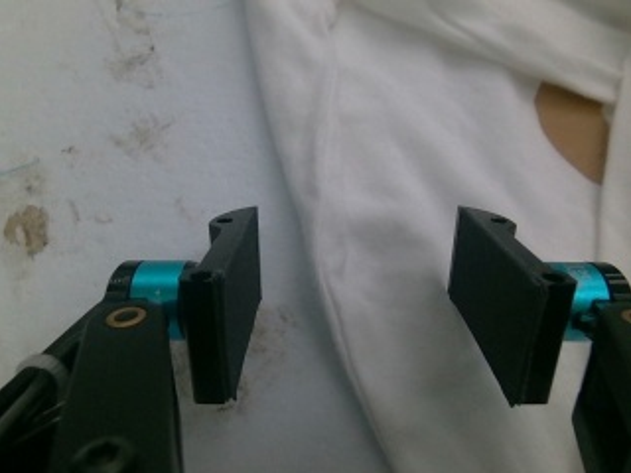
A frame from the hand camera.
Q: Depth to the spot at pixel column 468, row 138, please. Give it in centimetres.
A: Depth: 14.0 cm.
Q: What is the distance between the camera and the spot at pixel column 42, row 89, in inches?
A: I'd estimate 5.8 in.
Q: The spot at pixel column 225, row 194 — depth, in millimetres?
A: Approximately 128 mm.
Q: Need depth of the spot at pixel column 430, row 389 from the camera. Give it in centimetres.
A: 10.1 cm from the camera.
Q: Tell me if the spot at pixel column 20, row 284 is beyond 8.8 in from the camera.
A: No.
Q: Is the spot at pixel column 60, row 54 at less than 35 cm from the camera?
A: Yes.
